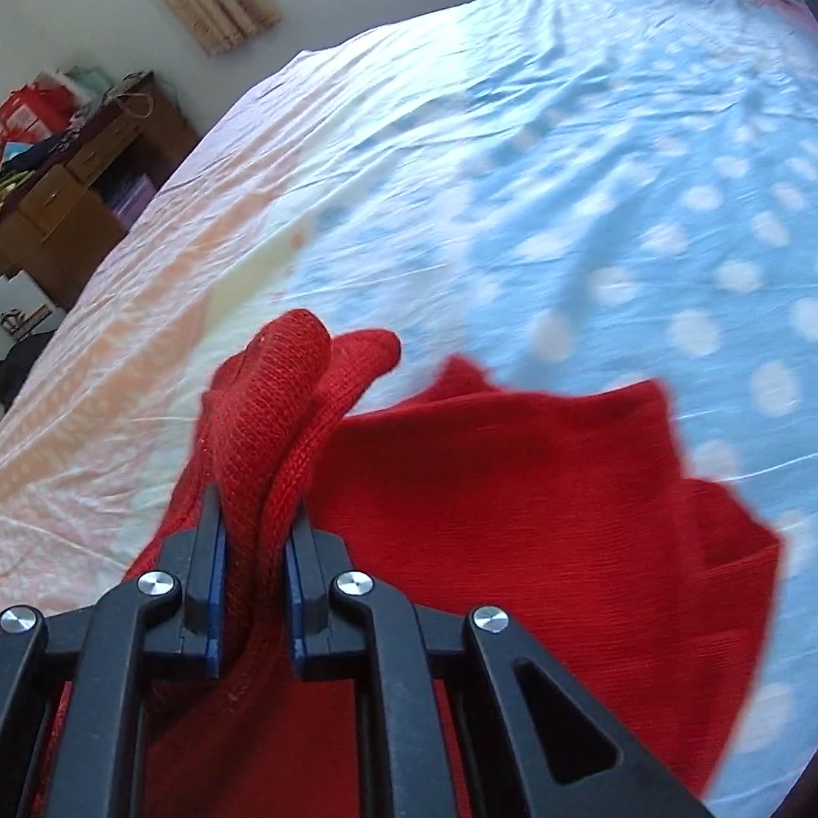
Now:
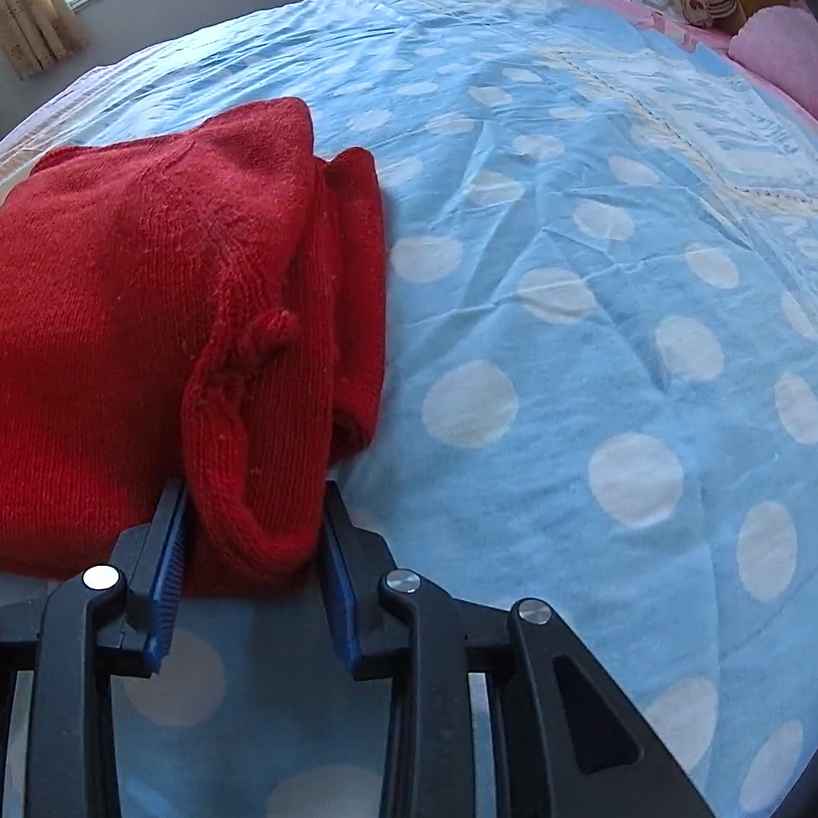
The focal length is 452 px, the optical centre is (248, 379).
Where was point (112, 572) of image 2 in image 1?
on the gripper
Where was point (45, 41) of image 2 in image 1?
[230, 17]
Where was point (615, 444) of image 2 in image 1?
out of view
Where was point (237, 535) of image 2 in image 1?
moved
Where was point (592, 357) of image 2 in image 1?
out of view
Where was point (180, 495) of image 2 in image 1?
on the gripper
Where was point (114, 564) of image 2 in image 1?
on the gripper
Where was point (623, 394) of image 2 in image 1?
out of view
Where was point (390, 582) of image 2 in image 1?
on the gripper
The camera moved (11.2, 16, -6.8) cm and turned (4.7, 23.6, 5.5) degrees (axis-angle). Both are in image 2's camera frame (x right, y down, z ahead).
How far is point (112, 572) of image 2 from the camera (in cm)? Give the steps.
Same point in image 1: it moves with the camera, so can't triangulate
Estimated depth ≈ 7.7 cm
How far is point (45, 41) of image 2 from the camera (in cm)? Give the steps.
Same point in image 1: (230, 17)
Lens distortion: too large to triangulate
Estimated depth ≈ 144.5 cm
